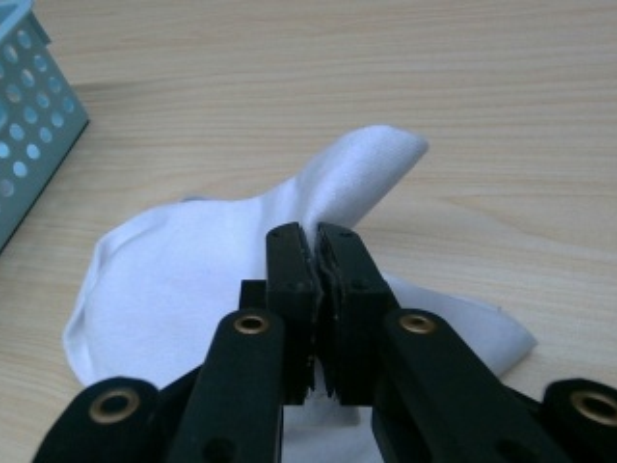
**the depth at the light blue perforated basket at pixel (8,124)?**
22.2 cm, roughly.

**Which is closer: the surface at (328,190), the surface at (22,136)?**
That's the surface at (328,190).

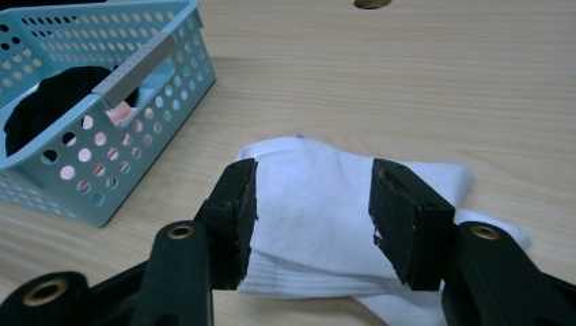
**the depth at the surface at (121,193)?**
22.6 cm, roughly.

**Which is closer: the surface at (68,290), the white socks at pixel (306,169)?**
That's the surface at (68,290).

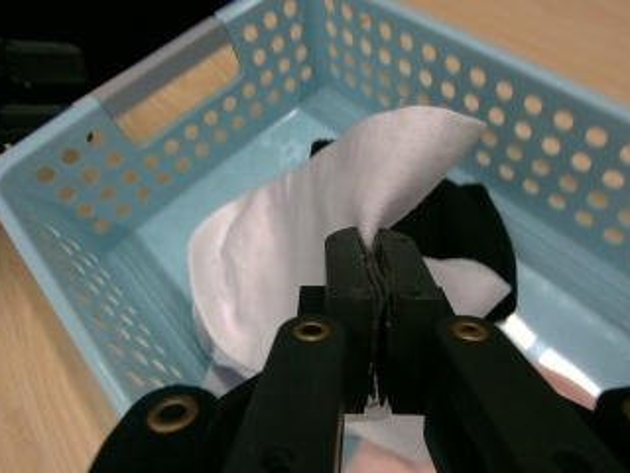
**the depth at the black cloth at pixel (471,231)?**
20.6 cm, roughly.

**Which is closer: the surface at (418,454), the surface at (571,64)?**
That's the surface at (418,454).

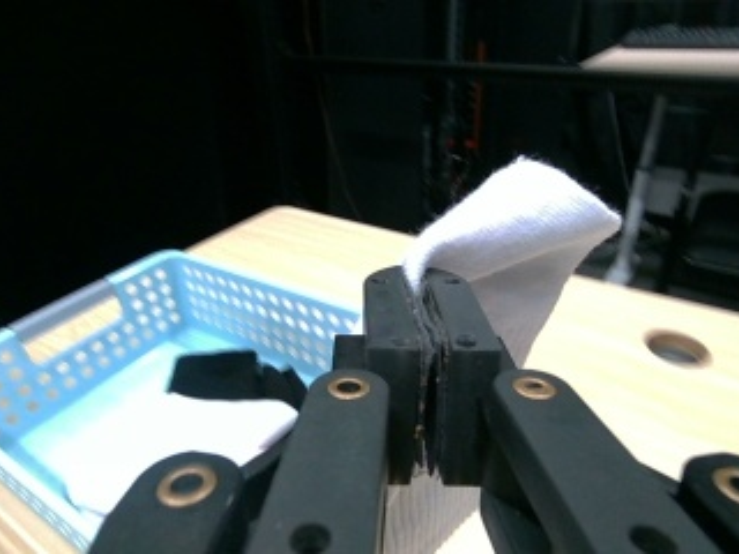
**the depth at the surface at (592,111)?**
175.4 cm, roughly.

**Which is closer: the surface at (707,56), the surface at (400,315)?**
That's the surface at (400,315).

